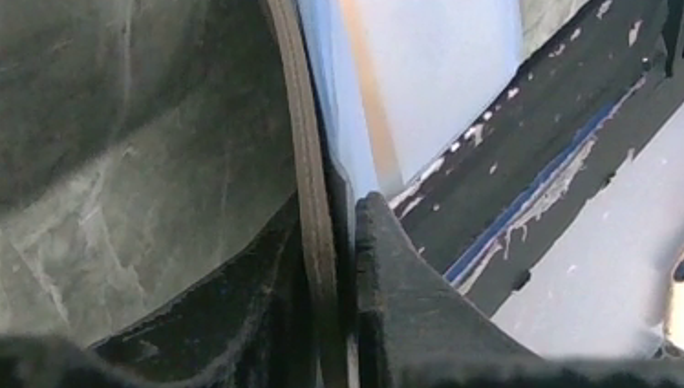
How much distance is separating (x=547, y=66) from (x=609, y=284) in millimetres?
247

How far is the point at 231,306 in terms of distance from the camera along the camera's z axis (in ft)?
0.300

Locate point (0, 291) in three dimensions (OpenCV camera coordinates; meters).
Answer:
(-0.063, 0.018, 0.152)

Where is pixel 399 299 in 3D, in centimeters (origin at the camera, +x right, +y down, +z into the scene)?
(0.7, 1.2, 9.3)

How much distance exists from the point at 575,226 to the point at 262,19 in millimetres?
253

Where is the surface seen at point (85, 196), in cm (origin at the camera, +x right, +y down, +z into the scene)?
(-4.9, 0.0, 15.5)

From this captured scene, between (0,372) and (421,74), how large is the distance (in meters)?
0.172

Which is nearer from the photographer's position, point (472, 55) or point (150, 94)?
point (150, 94)

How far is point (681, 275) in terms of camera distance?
2.033ft

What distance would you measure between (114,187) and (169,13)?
0.037 m

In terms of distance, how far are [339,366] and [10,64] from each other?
72mm

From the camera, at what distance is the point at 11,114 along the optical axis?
5.30 inches

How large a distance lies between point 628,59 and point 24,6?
0.269 m

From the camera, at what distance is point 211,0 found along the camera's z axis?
0.505ft

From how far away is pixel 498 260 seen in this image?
1.035 ft

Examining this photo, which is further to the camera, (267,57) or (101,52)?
(267,57)

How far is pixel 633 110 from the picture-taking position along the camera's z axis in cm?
35.8

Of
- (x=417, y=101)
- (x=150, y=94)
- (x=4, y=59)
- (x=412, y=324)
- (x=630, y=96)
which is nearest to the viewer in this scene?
(x=412, y=324)

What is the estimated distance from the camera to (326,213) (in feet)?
0.418

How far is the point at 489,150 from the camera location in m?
0.276

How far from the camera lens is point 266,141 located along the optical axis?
18.7cm

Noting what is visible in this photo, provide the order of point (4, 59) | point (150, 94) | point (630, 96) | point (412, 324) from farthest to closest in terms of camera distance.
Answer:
point (630, 96)
point (150, 94)
point (4, 59)
point (412, 324)
